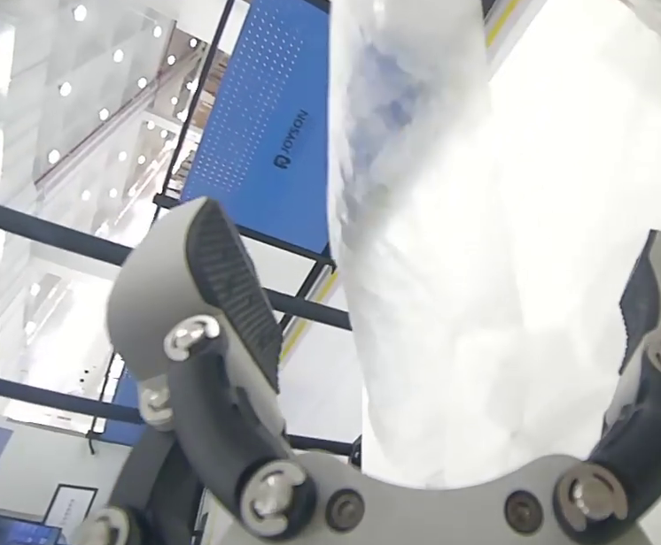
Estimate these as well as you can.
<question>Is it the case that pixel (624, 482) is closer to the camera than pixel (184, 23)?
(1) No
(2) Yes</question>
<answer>2</answer>
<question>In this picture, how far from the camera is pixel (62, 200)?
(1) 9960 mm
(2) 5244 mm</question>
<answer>2</answer>
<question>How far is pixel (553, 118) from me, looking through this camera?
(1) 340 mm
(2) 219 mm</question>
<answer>2</answer>
